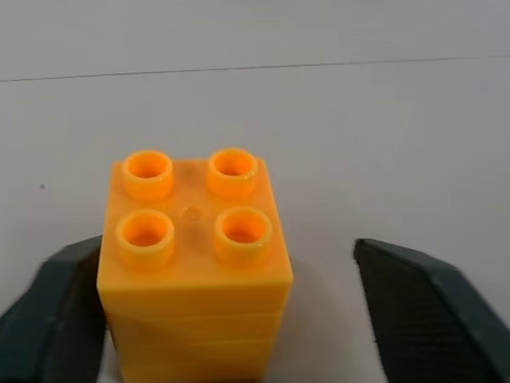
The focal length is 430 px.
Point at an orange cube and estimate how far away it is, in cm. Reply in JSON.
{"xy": [195, 273], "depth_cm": 7.3}
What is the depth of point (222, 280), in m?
0.07
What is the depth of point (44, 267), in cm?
7.8
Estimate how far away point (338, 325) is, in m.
0.10
